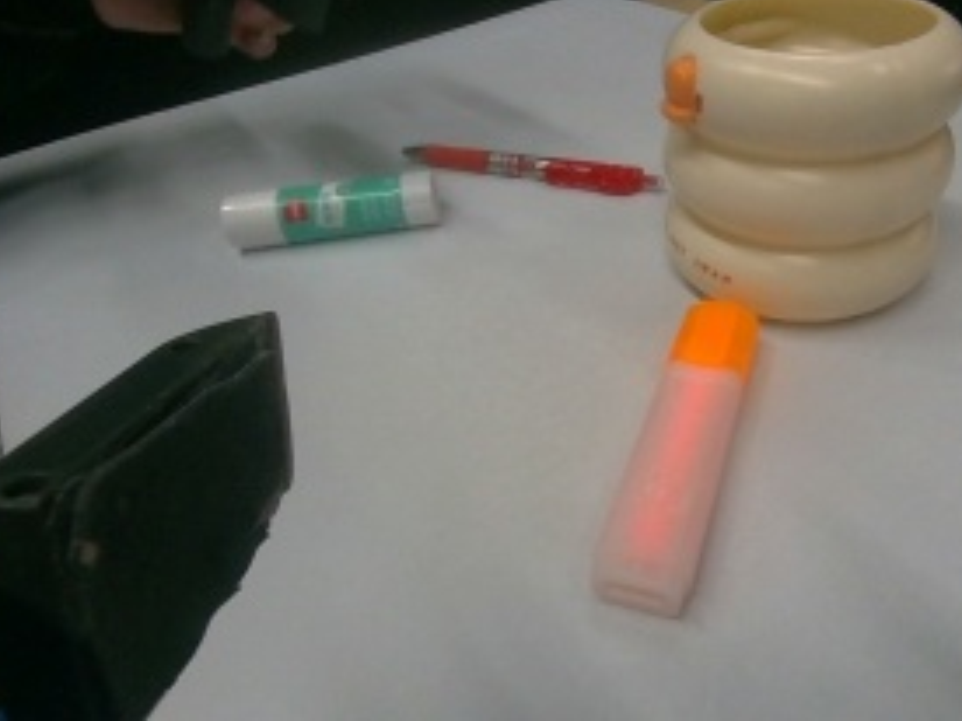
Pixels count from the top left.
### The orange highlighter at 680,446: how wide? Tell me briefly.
roughly 0.026 metres

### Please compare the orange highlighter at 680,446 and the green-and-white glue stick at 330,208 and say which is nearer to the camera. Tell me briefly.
The orange highlighter is nearer the lens.

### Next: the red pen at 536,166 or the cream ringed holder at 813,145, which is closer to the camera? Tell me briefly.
It looks like the cream ringed holder is nearer.

